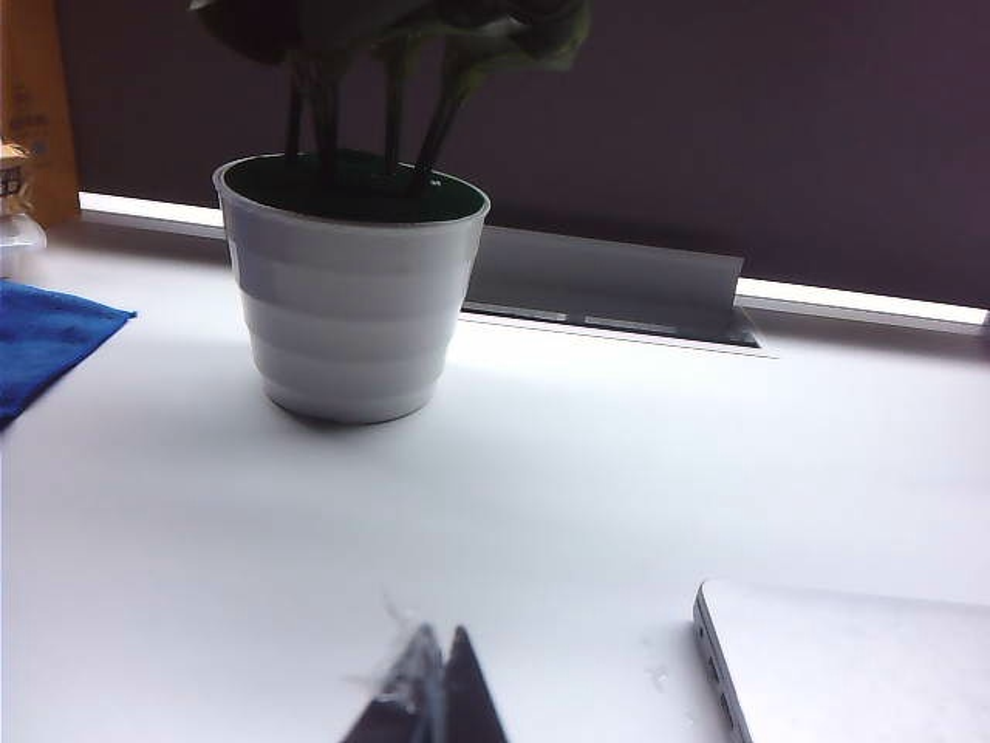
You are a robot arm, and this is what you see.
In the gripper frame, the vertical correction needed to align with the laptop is 16.3 cm down.
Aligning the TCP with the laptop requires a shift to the right.
